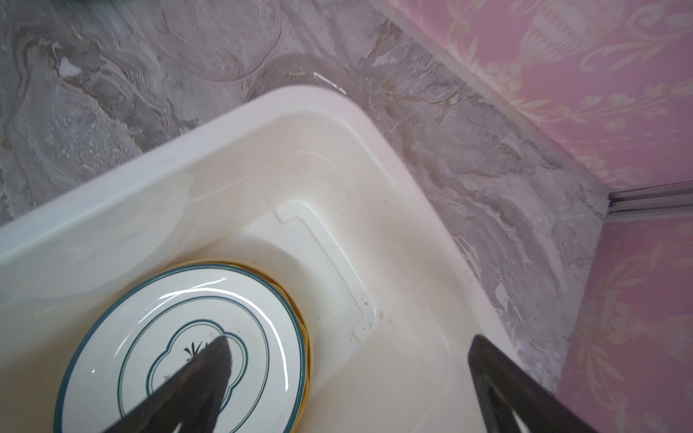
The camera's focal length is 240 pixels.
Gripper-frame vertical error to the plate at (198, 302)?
down: 7.1 centimeters
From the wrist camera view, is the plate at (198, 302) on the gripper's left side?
yes
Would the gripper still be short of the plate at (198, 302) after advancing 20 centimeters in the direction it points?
no
